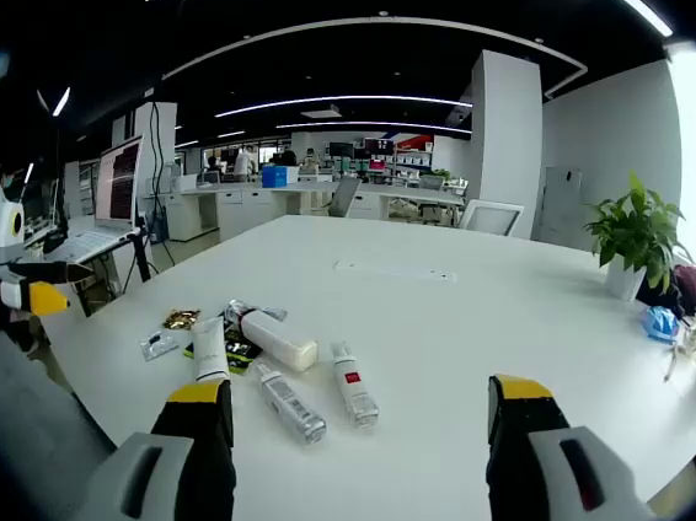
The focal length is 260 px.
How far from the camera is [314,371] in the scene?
0.362m

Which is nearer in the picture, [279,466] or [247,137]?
[279,466]

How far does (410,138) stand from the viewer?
17.670 feet

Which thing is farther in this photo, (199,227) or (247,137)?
(247,137)

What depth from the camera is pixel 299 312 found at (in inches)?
20.39

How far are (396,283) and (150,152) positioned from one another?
468.2 cm

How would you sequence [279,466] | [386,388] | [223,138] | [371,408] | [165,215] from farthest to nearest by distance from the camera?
[223,138] > [165,215] > [386,388] > [371,408] > [279,466]

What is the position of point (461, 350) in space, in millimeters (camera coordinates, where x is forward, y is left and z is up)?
(401, -198, -158)

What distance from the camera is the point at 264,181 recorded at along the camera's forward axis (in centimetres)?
283.0

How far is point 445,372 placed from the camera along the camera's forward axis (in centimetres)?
35.4

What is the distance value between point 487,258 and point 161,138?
16.640 feet

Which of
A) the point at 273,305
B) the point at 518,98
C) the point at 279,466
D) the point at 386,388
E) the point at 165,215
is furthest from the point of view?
the point at 165,215

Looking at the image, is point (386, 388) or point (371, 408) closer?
point (371, 408)

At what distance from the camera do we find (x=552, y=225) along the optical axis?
246.2cm

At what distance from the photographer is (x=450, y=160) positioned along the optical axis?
17.515 feet

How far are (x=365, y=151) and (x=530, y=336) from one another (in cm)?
531.3

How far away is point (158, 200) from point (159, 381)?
4036mm

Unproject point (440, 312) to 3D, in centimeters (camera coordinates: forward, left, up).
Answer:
(51.8, -19.7, -11.1)

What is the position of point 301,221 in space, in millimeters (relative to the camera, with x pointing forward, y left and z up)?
(1296, 235, 198)

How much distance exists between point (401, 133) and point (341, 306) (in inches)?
230.56

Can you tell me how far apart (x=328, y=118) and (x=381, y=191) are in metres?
3.839

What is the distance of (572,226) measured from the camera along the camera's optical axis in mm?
2079

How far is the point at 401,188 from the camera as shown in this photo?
3130 millimetres
